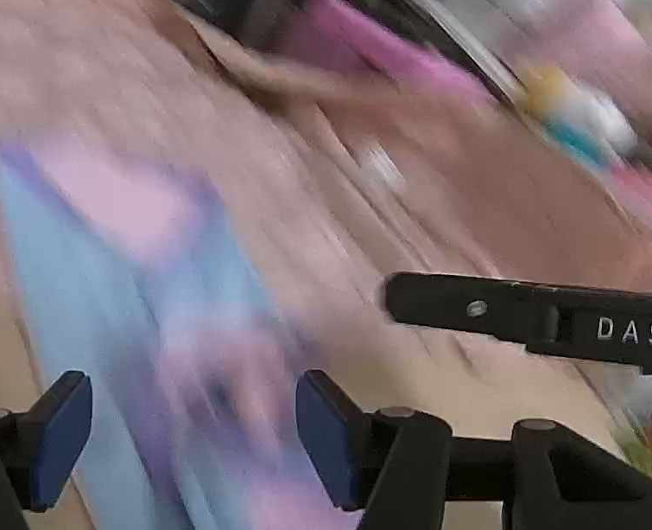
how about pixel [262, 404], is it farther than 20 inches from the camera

no

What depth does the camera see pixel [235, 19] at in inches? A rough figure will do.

32 inches

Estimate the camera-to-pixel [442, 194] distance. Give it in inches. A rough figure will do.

25 inches

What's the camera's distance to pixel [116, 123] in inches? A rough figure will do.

18 inches

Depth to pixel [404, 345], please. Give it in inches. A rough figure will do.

16 inches

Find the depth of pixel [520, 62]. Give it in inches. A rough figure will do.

30 inches

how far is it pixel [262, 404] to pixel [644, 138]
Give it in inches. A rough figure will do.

20 inches

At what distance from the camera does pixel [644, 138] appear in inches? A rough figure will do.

24 inches

